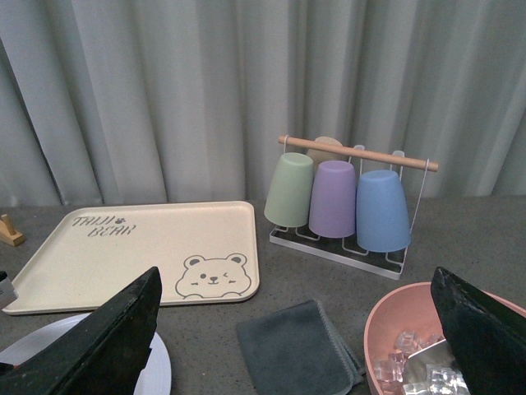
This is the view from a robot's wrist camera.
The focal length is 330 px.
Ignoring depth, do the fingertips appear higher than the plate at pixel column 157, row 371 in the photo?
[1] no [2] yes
[2]

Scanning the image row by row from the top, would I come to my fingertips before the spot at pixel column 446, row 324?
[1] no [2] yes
[2]

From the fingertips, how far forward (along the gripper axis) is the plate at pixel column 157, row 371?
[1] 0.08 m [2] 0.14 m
[2]

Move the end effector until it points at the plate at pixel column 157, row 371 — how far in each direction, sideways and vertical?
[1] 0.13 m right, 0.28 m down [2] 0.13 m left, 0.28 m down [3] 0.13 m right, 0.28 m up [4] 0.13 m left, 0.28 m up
[2]

